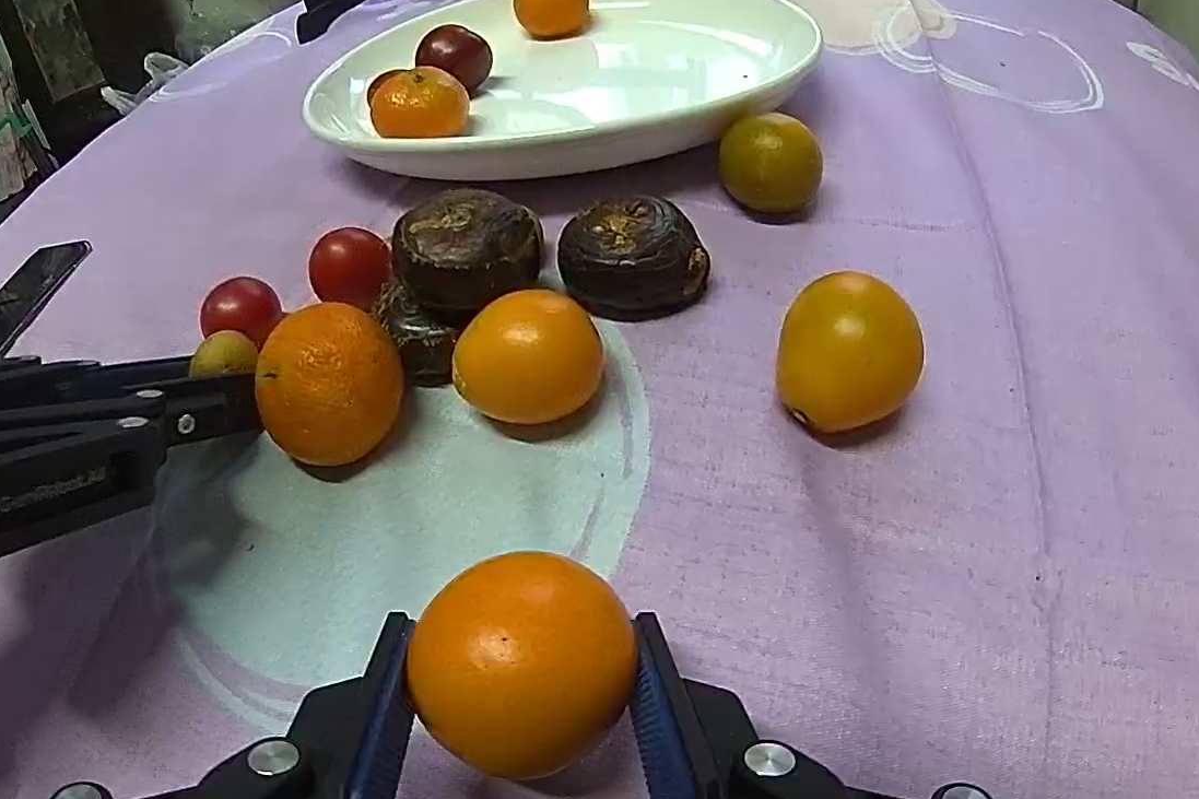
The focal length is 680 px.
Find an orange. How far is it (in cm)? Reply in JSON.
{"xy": [522, 651], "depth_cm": 9.7}
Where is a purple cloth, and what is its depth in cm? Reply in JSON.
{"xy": [1051, 651], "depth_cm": 11.1}
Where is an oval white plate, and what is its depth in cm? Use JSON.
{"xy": [669, 59], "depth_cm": 30.3}
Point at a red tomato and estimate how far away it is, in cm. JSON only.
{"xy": [353, 261], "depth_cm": 21.0}
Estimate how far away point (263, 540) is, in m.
0.175
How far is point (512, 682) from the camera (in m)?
0.095
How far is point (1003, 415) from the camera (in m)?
0.149
